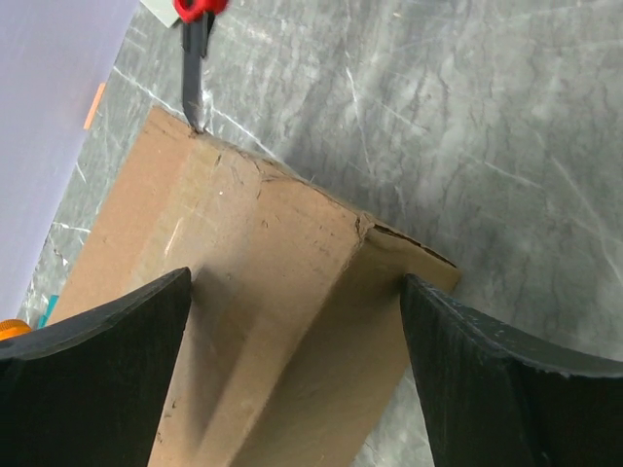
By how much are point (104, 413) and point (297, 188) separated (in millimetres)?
88

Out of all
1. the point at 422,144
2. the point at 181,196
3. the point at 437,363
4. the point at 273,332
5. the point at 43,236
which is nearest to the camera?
the point at 437,363

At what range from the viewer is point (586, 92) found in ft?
0.59

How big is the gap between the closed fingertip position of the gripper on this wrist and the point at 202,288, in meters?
0.04

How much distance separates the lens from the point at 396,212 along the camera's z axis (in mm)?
224

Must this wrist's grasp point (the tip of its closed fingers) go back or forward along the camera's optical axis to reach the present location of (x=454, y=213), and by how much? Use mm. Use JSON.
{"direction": "forward", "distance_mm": 54}

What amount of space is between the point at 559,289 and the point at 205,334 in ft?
0.50

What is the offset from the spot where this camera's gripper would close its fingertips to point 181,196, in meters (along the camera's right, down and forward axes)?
(-0.053, -0.036, 0.024)

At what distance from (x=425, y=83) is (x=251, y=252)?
164mm

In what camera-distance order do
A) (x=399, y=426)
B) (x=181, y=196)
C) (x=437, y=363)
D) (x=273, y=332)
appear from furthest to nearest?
(x=399, y=426) → (x=181, y=196) → (x=273, y=332) → (x=437, y=363)

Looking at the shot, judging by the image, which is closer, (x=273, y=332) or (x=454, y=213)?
(x=273, y=332)

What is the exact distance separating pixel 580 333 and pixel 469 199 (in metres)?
0.08

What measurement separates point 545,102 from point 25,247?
0.67m

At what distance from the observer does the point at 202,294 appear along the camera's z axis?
0.491 ft

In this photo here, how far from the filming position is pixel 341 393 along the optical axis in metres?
0.16

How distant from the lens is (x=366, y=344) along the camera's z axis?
0.502 feet

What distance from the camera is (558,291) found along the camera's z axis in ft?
0.55

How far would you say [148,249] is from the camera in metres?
0.17

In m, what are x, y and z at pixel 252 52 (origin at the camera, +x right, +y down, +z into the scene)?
(-0.053, -0.171, 0.351)

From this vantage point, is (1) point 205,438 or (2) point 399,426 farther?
(2) point 399,426

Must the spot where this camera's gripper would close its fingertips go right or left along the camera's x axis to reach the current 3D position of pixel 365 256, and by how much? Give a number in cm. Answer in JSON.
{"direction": "right", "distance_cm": 2.4}

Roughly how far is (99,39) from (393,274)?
0.63 m

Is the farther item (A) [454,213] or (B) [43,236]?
(B) [43,236]

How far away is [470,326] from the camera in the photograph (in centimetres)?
9.1

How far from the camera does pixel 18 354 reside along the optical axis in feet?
0.23

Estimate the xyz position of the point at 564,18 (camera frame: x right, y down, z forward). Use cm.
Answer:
(13.1, -11.2, 19.4)

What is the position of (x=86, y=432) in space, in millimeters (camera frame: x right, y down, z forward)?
(-48, 42, 81)
